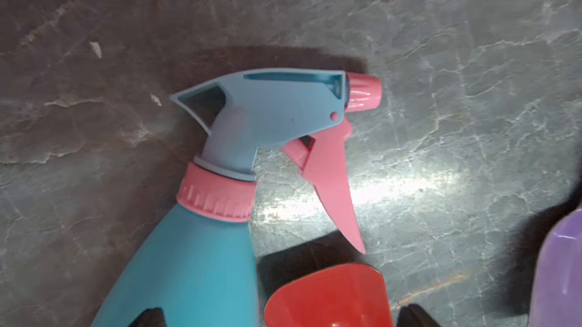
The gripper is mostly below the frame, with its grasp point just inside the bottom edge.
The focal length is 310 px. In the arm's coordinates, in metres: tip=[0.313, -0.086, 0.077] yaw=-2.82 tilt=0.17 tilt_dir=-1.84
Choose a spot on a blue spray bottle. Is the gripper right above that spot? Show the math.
Blue spray bottle: pixel (202, 292)
Spot straight below the gripper: (269, 209)
Offset right in the image ≈ -0.028 m
Offset up in the image ≈ -0.003 m
Image right, in the arm's axes = (cos(yaw), sin(yaw)) = (cos(-2.82), sin(-2.82)) = (-0.949, -0.316)
Image up, in the arm's axes = (-sin(yaw), cos(yaw)) = (0.316, -0.949)
Move = offset right × image right + offset up × image up = -0.028 × (-0.949, -0.316) + (-0.003) × (0.316, -0.949) = (0.026, 0.012) m
New position = tip + move = (0.313, -0.086) + (0.026, 0.012) = (0.339, -0.074) m
Length of the move = √(0.026² + 0.012²) = 0.029 m
Lined up (within 0.02 m)? 0.029 ≥ 0.02, so no
